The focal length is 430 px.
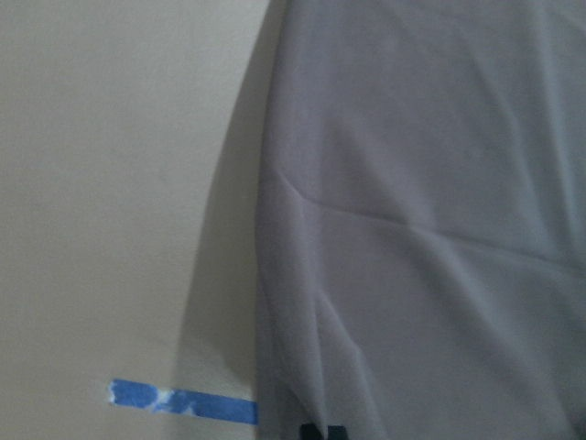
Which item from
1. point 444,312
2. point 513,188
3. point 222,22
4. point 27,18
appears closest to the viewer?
point 27,18

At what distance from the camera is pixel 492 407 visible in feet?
0.797

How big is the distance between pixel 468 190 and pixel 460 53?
3.14 inches

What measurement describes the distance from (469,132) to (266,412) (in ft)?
0.619

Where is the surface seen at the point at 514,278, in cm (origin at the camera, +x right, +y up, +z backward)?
(13.5, -3.4, -26.0)

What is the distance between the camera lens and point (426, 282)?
0.231 m

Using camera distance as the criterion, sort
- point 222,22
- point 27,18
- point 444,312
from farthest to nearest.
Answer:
point 444,312 → point 222,22 → point 27,18

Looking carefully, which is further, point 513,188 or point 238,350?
point 513,188

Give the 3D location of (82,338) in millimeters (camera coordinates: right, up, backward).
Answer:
(-85, -47, -171)

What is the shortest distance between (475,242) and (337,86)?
0.395ft

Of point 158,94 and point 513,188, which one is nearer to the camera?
point 158,94

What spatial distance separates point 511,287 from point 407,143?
111 millimetres

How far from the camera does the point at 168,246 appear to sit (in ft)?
0.605

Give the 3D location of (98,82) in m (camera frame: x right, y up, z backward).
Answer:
(-0.080, 0.058, -0.175)

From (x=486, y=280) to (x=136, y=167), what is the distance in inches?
7.92

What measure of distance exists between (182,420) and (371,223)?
0.422ft

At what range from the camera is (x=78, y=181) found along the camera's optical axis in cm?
17.2

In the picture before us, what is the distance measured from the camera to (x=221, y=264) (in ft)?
0.633

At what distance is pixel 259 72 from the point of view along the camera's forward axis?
0.661ft

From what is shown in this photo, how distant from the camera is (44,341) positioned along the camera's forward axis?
0.545 ft

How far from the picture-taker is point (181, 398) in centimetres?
18.5

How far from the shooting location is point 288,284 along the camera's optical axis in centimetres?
19.0

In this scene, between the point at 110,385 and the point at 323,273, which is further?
the point at 323,273
